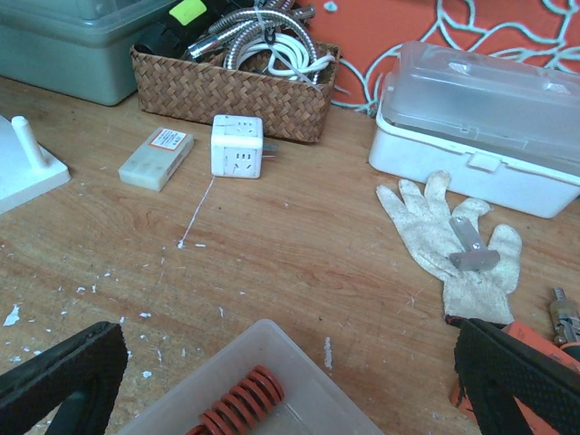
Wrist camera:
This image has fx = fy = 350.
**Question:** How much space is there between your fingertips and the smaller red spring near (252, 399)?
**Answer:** 161 mm in a straight line.

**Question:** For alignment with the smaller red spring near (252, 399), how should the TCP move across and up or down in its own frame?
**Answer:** The gripper should go 25 mm left and 137 mm down.

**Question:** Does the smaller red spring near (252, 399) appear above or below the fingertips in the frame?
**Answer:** The smaller red spring near (252, 399) appears below the fingertips in the frame.

